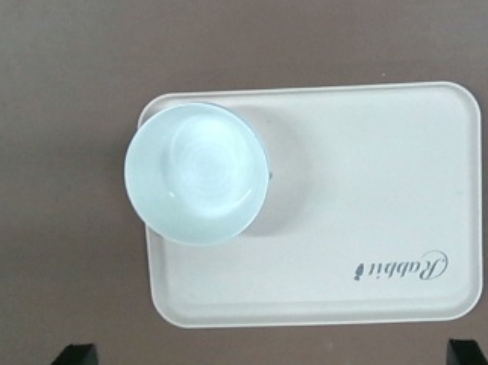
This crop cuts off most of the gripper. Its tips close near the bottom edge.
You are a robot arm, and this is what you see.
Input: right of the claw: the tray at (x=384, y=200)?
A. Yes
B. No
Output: A. Yes
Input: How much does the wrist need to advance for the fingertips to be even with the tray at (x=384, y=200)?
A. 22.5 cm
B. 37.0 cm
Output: B. 37.0 cm
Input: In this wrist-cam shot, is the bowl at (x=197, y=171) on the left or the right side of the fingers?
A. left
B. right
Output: A. left
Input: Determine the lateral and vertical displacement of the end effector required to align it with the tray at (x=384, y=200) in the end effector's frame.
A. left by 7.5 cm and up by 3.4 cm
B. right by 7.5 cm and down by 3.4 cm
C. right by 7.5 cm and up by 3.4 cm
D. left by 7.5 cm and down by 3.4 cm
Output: B. right by 7.5 cm and down by 3.4 cm
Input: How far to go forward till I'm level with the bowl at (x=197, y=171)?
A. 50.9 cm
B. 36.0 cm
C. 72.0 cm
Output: B. 36.0 cm
